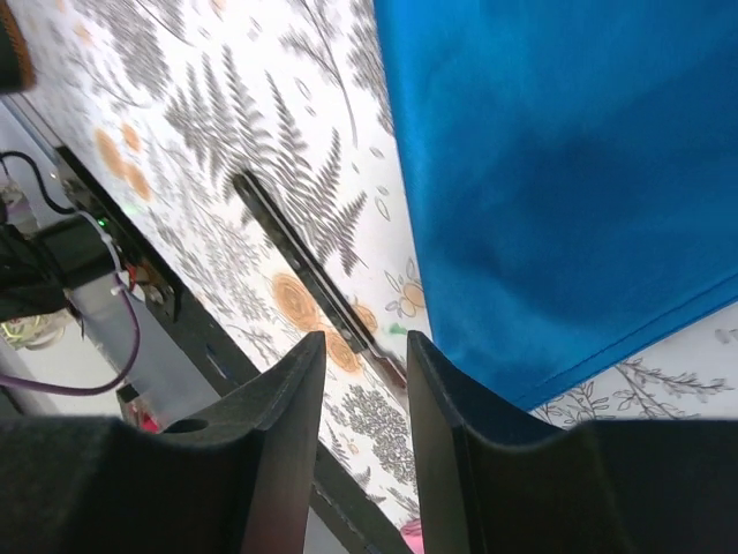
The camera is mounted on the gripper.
Question: how much deeper in the frame is the point at (547, 45) than the point at (276, 396)
Answer: That's about 29 millimetres.

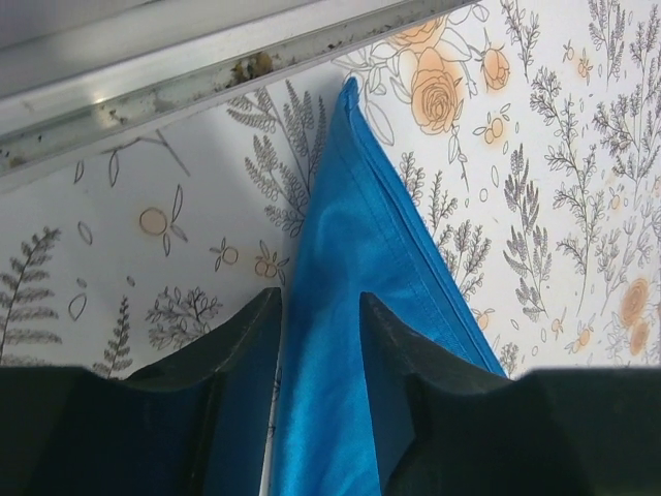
Question: how much deeper in the frame is the point at (634, 186) than the point at (253, 392)
Answer: That's about 175 millimetres.

